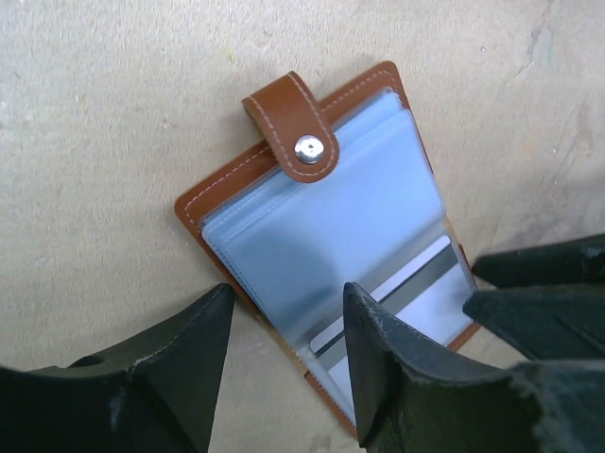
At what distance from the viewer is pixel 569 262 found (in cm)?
17.8

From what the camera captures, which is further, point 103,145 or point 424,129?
point 424,129

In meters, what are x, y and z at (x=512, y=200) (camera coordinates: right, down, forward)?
(0.117, -0.017, 0.207)

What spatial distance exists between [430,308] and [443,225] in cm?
4.2

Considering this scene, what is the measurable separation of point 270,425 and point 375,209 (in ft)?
0.374

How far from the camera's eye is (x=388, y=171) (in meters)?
0.155

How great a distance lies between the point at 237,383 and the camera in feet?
0.534

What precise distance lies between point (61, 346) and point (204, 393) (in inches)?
2.66

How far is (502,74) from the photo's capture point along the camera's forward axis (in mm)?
185

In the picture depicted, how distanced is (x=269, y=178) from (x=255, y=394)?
10.1 cm

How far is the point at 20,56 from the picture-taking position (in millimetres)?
110

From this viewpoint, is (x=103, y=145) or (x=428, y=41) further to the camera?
(x=428, y=41)

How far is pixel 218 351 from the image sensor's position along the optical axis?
11.9 cm

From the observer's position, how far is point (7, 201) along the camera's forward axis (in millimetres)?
116

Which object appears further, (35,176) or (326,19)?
(326,19)

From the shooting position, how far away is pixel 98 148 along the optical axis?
0.123m

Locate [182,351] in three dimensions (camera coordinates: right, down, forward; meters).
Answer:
(-0.029, 0.028, 0.084)
